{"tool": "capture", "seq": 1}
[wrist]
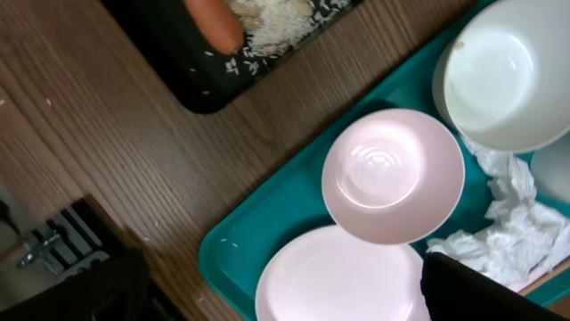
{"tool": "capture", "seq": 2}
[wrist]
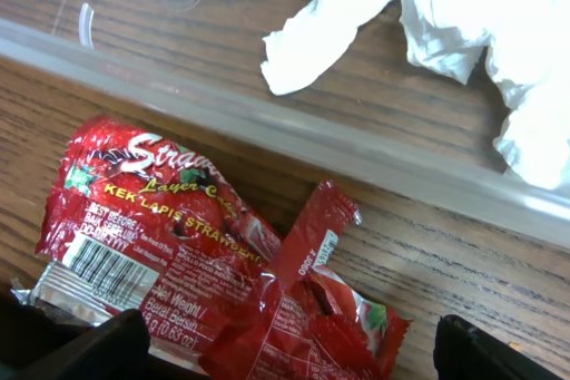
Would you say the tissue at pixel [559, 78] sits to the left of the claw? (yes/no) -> no
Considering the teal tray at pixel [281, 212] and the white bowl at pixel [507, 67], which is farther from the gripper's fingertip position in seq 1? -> the white bowl
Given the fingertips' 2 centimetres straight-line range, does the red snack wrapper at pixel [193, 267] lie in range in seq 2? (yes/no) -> no
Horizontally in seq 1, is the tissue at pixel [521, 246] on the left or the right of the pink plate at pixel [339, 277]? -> right
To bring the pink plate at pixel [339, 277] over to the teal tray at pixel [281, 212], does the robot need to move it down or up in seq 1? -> up
